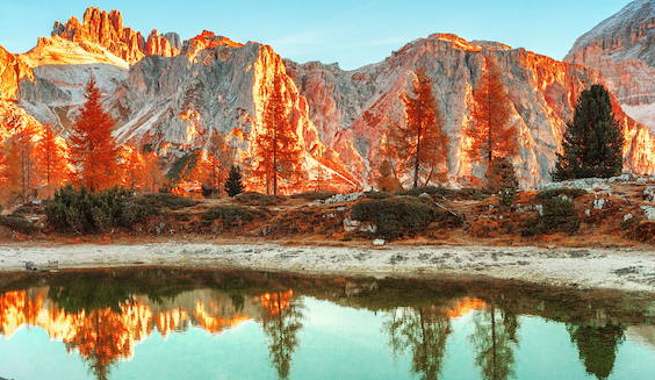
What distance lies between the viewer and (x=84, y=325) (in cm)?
2322

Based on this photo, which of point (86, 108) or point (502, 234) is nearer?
point (502, 234)

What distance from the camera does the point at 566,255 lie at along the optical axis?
3439 centimetres

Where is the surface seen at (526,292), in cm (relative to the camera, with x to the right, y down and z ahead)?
(769, 406, 2847)

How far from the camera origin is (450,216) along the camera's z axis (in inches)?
1732

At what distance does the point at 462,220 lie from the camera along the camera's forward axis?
4333 cm

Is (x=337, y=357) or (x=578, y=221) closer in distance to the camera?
(x=337, y=357)

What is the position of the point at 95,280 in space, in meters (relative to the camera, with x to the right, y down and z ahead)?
(-11.66, 4.56, 33.42)

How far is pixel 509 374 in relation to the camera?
1754 centimetres

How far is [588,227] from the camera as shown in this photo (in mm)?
38612

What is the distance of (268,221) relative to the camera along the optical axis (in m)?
46.7

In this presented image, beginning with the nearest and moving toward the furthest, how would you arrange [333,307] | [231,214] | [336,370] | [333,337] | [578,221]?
[336,370]
[333,337]
[333,307]
[578,221]
[231,214]

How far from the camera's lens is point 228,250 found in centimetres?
4069

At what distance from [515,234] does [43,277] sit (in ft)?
84.5

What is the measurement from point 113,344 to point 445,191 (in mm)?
36186

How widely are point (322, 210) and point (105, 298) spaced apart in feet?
68.4

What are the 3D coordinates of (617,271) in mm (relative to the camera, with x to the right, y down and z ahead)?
(11760, 3377, 30208)

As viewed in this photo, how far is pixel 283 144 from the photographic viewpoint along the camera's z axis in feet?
232

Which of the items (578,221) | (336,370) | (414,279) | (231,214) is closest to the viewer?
(336,370)

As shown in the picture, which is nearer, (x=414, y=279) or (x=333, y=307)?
(x=333, y=307)

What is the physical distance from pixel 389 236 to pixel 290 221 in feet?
24.9

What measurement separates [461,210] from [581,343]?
2467 centimetres

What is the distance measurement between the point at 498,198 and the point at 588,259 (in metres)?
13.4
